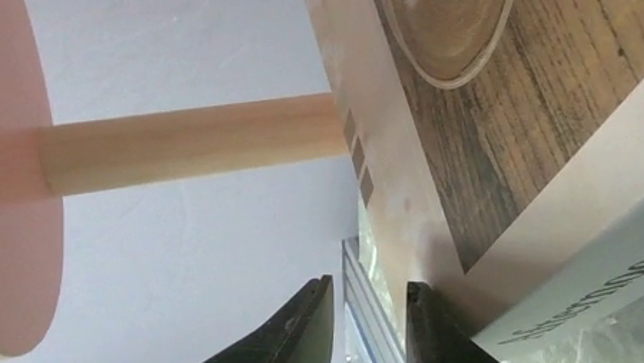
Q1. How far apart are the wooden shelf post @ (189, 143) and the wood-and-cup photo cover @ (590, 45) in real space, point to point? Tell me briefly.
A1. Approximately 218 mm.

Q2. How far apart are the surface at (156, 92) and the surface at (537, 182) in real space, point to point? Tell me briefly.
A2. Approximately 422 mm.

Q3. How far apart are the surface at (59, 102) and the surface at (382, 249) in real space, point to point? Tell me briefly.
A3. Approximately 361 mm.

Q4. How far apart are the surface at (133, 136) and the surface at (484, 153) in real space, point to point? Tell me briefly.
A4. Approximately 197 mm.

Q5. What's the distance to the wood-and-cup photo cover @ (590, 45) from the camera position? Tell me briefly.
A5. 73 mm or so.

